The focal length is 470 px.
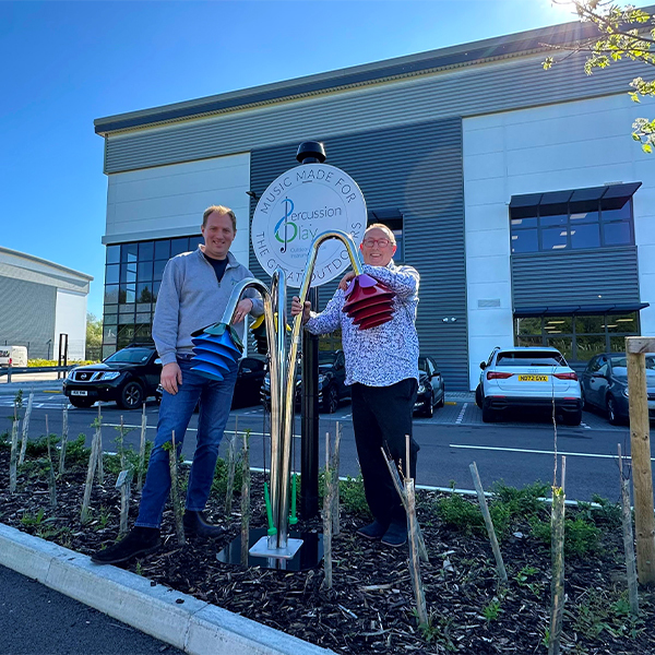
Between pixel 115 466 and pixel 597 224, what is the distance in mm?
16358

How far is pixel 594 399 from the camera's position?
10562 mm

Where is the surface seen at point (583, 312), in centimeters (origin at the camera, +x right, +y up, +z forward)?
(835, 48, 1531)

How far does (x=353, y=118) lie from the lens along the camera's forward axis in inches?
719

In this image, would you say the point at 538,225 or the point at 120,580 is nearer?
the point at 120,580

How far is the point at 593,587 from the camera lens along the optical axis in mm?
2115

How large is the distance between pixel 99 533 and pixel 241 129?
1984cm

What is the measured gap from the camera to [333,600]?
2.01 metres

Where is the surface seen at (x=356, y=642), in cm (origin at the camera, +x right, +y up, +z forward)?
(11, -116, 173)

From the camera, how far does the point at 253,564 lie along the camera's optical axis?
227 centimetres

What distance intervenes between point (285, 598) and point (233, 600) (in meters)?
0.22

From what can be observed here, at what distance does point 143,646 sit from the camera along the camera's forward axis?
1850mm

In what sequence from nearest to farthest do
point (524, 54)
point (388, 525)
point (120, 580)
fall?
point (120, 580) < point (388, 525) < point (524, 54)

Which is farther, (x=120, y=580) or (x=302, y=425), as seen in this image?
(x=302, y=425)

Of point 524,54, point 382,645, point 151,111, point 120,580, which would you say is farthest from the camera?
point 151,111

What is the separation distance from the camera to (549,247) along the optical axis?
15.9 metres

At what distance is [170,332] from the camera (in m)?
2.67

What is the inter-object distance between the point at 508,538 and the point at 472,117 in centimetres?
1714

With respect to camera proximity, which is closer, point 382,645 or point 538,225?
point 382,645

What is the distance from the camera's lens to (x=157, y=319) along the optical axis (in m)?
2.70

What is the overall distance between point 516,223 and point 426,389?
9455 mm

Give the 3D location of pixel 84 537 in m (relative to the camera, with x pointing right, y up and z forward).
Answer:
(-1.40, -1.21, 2.70)

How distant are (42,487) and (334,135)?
17423mm
